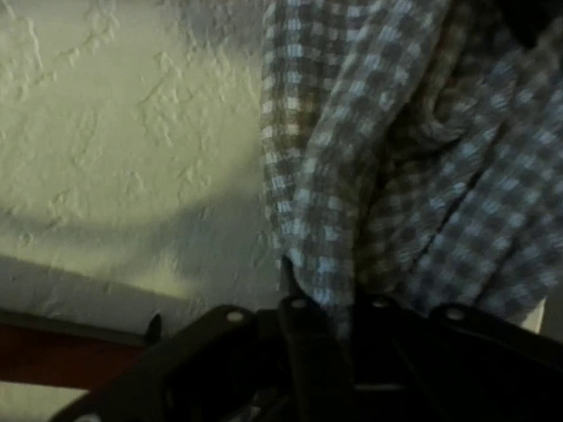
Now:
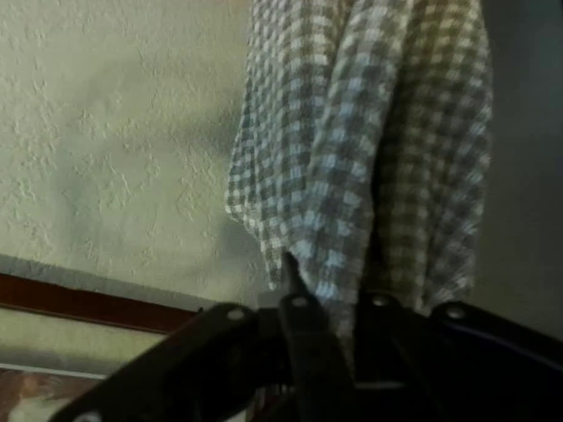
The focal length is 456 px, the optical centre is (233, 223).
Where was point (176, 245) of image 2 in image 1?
[123, 187]
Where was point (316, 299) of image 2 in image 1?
on the gripper
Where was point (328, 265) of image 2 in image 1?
moved
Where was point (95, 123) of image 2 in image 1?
out of view
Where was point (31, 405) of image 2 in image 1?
out of view
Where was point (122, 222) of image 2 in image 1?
[12, 125]
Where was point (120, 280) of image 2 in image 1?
out of view
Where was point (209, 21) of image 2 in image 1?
out of view
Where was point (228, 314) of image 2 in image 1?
on the gripper
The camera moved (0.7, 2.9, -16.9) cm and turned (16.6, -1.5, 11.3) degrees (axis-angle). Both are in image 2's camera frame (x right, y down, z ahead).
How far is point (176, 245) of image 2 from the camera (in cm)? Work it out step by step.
Match in image 1: (123, 187)
Lens distortion: small
With the camera's turn undone = (123, 187) rotated by (-16.6, 1.5, -11.3) degrees = (141, 341)
Shift in y = 341 − 245 = 96 px
Pixels from centre = 341 − 223 = 118 px
Depth = (focal length × move down − pixels from centre × move ahead) / shift = (456 × 2.9 − 118 × (-16.9)) / 96 = (1322.4 − (-1994.2)) / 96 = 3316.6 / 96 = 34.5 cm
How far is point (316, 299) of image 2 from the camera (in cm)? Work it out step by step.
Match in image 1: it moves with the camera, so can't triangulate
Depth by eye ≈ 13.2 cm
